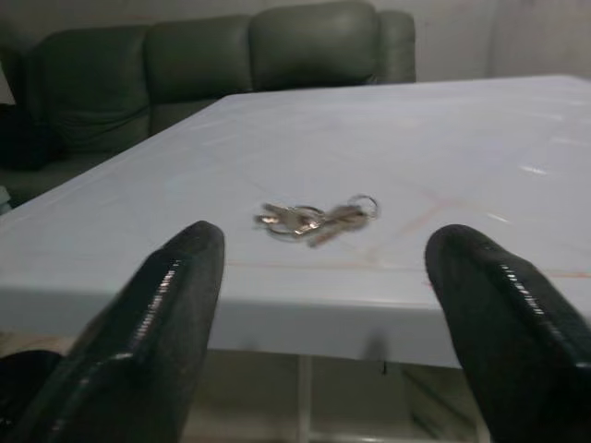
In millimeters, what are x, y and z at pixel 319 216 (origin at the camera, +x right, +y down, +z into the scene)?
(17, -1, 262)

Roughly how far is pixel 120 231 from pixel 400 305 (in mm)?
209

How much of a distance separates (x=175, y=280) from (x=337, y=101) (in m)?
0.728

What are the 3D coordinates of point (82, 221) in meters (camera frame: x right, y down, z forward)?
(-0.172, 0.004, 0.302)

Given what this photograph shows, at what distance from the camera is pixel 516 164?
0.344m

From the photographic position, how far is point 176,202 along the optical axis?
0.323m

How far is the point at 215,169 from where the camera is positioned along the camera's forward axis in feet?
1.330

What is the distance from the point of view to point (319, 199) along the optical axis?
301 millimetres

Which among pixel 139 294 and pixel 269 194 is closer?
pixel 139 294

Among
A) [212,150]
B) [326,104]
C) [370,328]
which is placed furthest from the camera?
[326,104]

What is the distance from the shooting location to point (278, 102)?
77.5 cm

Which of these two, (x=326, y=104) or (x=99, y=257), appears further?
(x=326, y=104)

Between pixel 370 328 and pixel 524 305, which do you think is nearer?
pixel 524 305

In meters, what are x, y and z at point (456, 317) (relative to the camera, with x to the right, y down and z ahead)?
(0.037, 0.023, 0.087)

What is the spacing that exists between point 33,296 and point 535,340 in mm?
247

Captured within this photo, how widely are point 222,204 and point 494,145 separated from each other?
29.8 centimetres

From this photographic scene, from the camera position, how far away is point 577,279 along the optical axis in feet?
0.611

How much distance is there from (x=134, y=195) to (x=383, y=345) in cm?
27.2

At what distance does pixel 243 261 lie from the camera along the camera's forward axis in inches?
8.93

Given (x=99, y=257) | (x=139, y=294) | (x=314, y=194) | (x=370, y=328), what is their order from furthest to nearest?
(x=314, y=194) → (x=99, y=257) → (x=370, y=328) → (x=139, y=294)

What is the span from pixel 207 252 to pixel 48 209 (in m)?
0.320

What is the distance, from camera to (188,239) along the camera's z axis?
0.287 ft

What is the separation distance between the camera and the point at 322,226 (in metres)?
0.253
